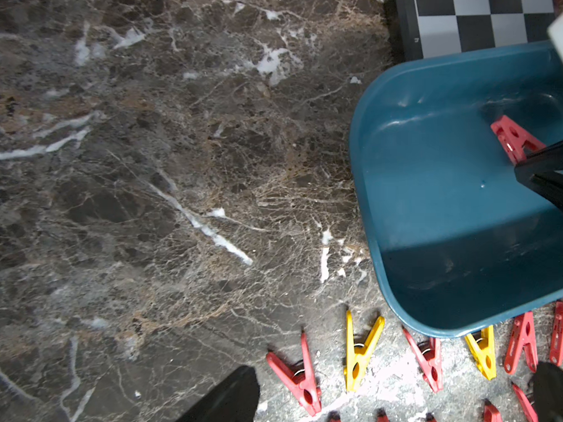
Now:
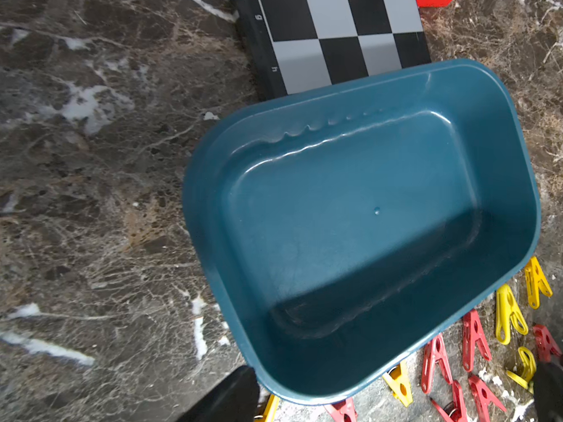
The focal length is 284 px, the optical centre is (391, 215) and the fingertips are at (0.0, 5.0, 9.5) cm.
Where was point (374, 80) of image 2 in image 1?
[501, 50]
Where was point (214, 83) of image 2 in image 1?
[361, 52]
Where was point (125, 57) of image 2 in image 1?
[302, 27]
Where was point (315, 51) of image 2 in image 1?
[452, 26]
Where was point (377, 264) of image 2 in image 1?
[477, 236]
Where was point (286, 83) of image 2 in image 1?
[424, 52]
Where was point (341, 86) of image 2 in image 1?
[472, 54]
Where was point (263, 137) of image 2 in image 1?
[400, 98]
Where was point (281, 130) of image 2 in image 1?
[415, 92]
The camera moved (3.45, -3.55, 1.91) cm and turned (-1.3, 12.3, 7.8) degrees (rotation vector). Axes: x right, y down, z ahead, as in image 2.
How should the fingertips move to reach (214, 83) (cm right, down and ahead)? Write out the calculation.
In image 1: (361, 52)
Lens distortion: small
With the camera's turn undone = (361, 52) rotated by (1.3, -12.3, -7.8) degrees = (272, 44)
Disparity in x = 272 - 214 = 58 px
Pixels from centre = 272 - 391 = -119 px
Depth = (focal length × move right - pixels from centre × move ahead) / disparity = (284 × 3.45 - (-119) × 1.91) / 58 = (979.8 - (-227.29)) / 58 = 1207.09 / 58 = 20.8 cm
Right of the camera ≈ -13.0 cm
Down from the camera ≈ -9.2 cm
Offset = (right, down, depth) - fingertips = (-13.0, -9.2, 20.8) - (0.0, 5.0, 9.5) = (-13.0, -14.2, 11.3) cm
Between the fingers? no
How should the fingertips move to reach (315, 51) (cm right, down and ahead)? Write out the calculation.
In image 1: (452, 26)
Lens distortion: small
With the camera's turn undone = (452, 26) rotated by (1.3, -12.3, -7.8) degrees = (364, 17)
Disparity in x = 364 - 315 = 49 px
Pixels from centre = 364 - 391 = -27 px
Depth = (focal length × move right - pixels from centre × move ahead) / disparity = (284 × 3.45 - (-27) × 1.91) / 49 = (979.8 - (-51.57)) / 49 = 1031.37 / 49 = 21.0 cm
Right of the camera ≈ -5.6 cm
Down from the camera ≈ -11.4 cm
Offset = (right, down, depth) - fingertips = (-5.6, -11.4, 21.0) - (0.0, 5.0, 9.5) = (-5.6, -16.4, 11.5) cm
Between the fingers? no
